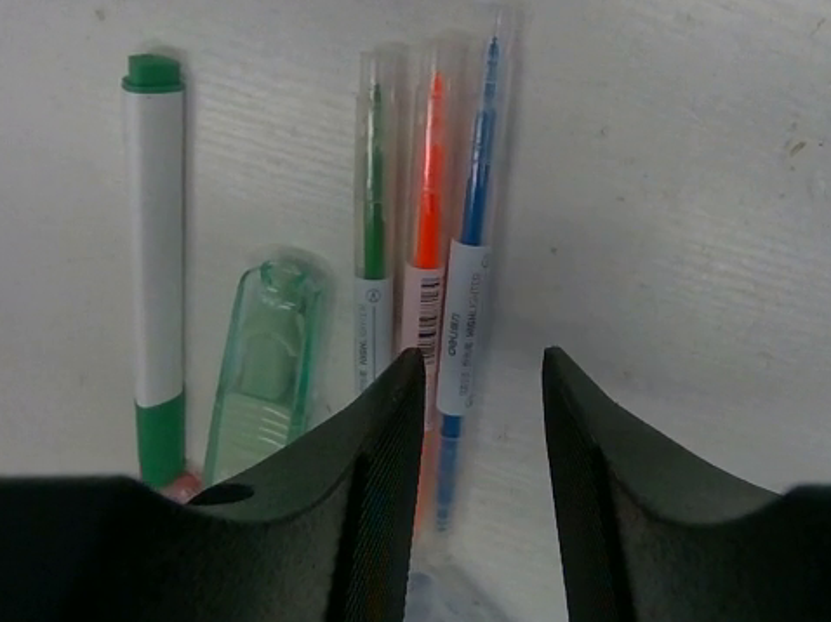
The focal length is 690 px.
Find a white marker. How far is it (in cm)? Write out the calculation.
Pixel: (155, 240)
Opposite edges: (134, 273), (184, 271)
Size in the image = sqrt((184 - 134)^2 + (273 - 271)^2) = 50 px
Physical size ≈ 1.2 cm
Depth = focal length * physical size / size in the image = 690 * 1.2 / 50 = 16.6 cm
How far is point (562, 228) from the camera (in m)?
0.164
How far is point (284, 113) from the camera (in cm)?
15.9
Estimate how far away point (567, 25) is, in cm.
14.7
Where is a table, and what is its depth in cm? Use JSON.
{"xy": [755, 49], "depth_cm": 14.5}
